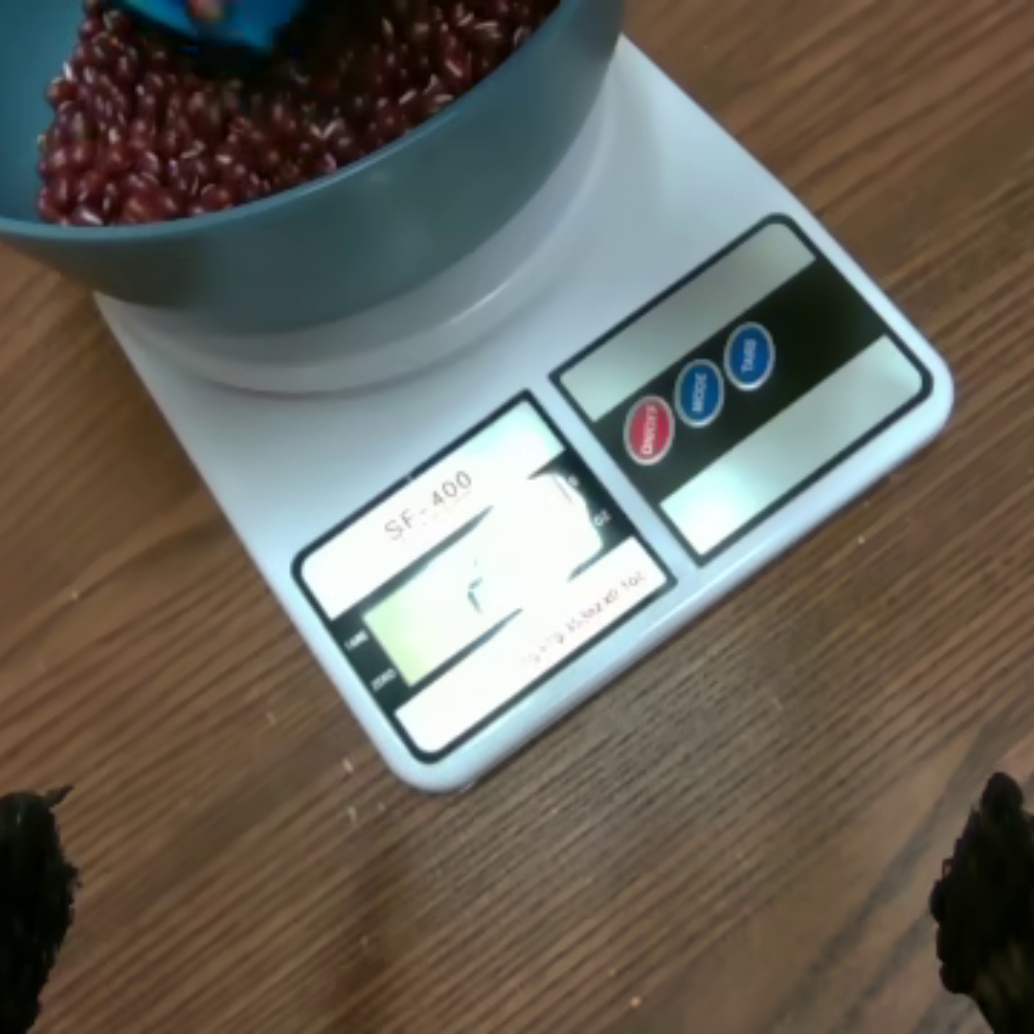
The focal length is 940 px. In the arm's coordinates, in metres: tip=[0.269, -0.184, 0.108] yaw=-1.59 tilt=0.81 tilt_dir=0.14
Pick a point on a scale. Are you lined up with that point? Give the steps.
Scale: pixel (460, 432)
Spot straight below the gripper: (601, 852)
Error right in the image ~ -0.029 m
Error up in the image ~ 0.089 m
Image right, in the arm's axes = (cos(yaw), sin(yaw)) = (cos(-1.59), sin(-1.59)) = (-0.019, -1.000)
Image up, in the arm's axes = (-sin(yaw), cos(yaw)) = (1.000, -0.019)
Move = error right * image right + error up * image up = -0.029 * (-0.019, -1.000) + 0.089 * (1.000, -0.019) = (0.090, 0.027) m
New position = tip + move = (0.269, -0.184) + (0.090, 0.027) = (0.359, -0.157) m
Length of the move = sqrt(0.090**2 + 0.027**2) = 0.094 m
Lined up (within 0.02 m)? 0.094 >= 0.02, so no
